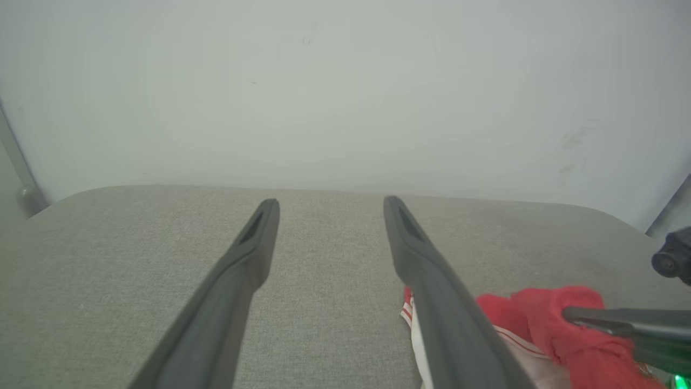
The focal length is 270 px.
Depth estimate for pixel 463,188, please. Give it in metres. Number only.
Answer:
0.748
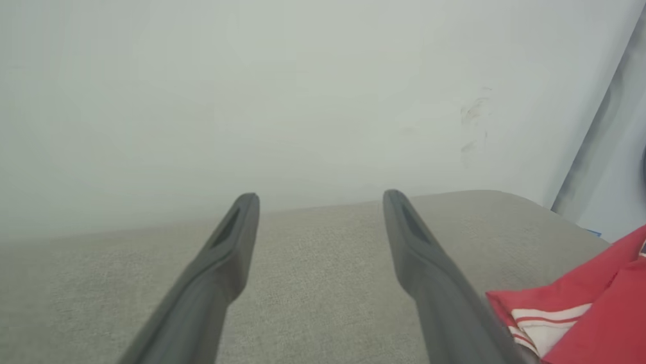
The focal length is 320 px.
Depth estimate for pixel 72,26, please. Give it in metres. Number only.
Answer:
0.405
